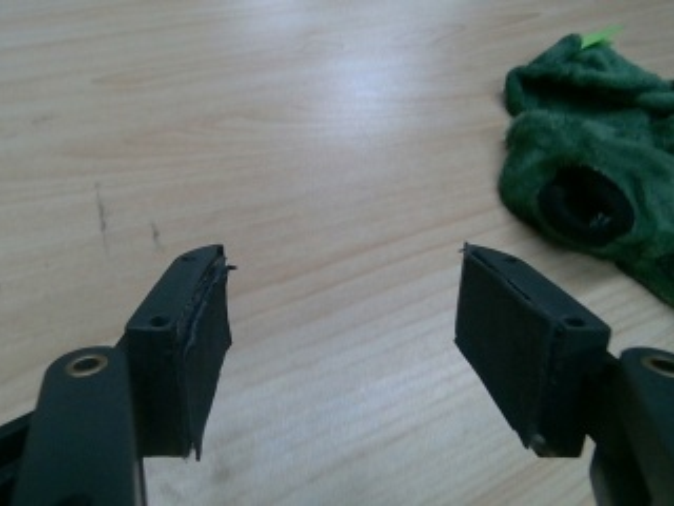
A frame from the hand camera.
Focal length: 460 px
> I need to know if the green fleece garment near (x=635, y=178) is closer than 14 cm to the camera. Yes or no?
No.
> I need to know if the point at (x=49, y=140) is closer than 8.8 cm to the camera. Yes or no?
No.
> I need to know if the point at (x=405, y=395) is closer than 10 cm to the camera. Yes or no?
No.
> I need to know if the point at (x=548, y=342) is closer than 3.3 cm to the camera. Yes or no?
No.
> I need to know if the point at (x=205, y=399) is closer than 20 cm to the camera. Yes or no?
Yes.
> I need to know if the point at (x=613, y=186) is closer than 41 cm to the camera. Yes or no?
Yes.
